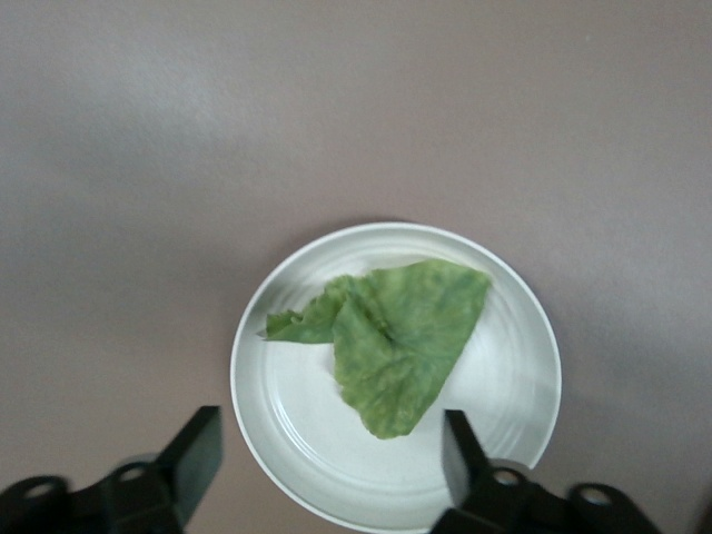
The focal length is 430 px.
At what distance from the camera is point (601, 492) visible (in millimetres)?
98

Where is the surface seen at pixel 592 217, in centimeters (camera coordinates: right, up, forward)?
(14.1, 3.3, 26.0)

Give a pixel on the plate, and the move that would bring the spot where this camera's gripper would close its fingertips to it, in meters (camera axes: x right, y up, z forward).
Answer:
[523, 345], offset (0.108, 0.018, 0.093)

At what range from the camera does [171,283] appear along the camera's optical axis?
0.937 feet

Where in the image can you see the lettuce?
(396, 340)

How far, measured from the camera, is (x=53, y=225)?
286 mm

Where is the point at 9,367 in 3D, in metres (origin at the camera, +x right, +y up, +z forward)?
(-0.249, -0.068, 0.304)

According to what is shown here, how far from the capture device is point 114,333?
29.4cm

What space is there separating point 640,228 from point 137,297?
1.064 feet

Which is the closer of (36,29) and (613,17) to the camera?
(613,17)

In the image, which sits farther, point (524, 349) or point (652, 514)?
point (652, 514)

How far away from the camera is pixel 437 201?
266 millimetres

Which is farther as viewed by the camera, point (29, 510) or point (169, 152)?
point (169, 152)

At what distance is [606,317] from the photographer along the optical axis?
0.880ft

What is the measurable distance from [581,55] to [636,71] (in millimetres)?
33

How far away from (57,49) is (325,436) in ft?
0.982

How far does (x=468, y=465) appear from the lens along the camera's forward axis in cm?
11.7

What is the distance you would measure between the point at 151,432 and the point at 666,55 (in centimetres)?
40.5

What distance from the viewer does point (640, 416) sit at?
276 millimetres
